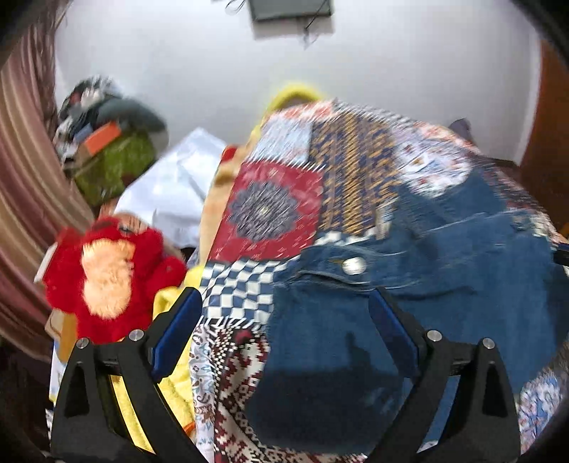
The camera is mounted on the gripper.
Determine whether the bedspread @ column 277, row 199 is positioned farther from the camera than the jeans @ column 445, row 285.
Yes
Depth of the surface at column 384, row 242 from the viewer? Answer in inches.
It's about 9.3 inches away.
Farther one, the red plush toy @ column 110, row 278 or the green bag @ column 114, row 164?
Looks like the green bag.
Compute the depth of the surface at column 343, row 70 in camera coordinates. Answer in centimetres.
About 97.2 centimetres.
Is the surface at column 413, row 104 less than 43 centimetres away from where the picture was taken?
No
